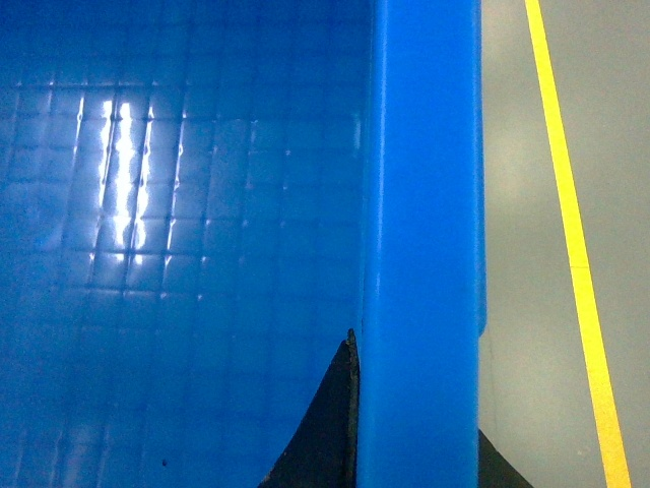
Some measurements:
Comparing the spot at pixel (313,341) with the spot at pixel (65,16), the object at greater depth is the spot at pixel (65,16).
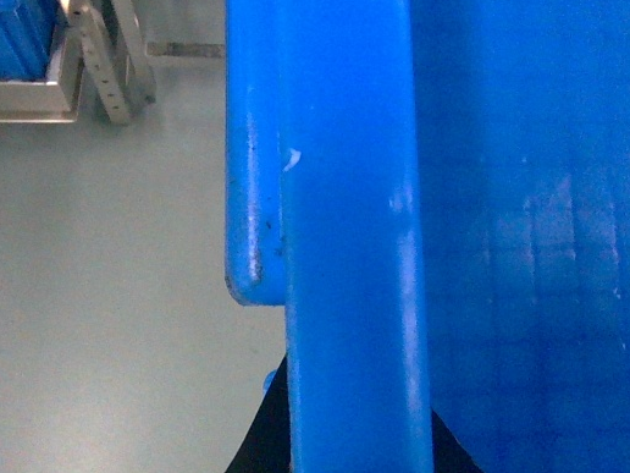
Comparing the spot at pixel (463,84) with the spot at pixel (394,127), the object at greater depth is the spot at pixel (463,84).
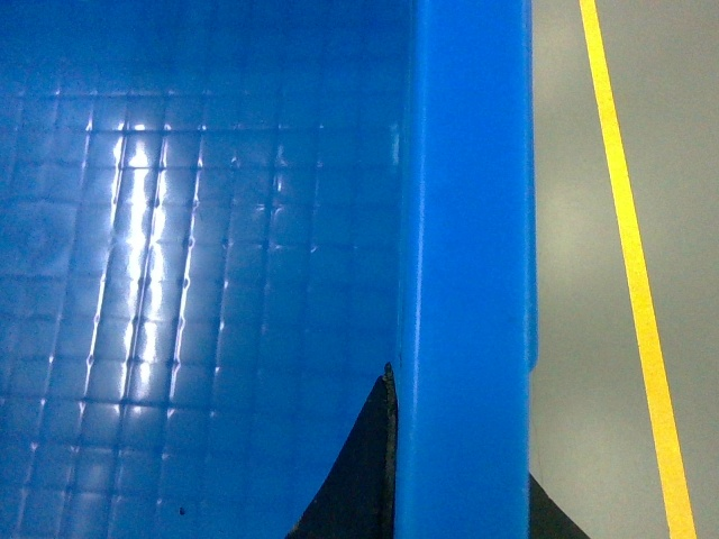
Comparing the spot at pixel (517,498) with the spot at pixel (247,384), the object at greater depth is the spot at pixel (247,384).
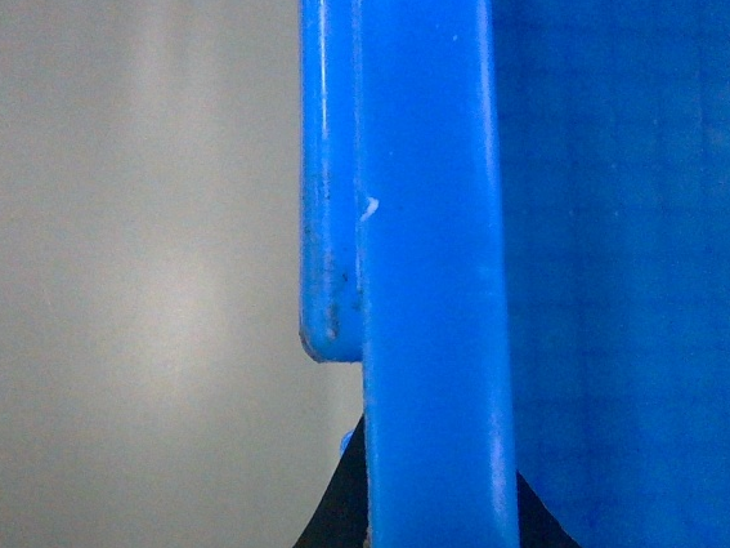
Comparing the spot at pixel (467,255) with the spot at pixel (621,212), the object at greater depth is the spot at pixel (621,212).
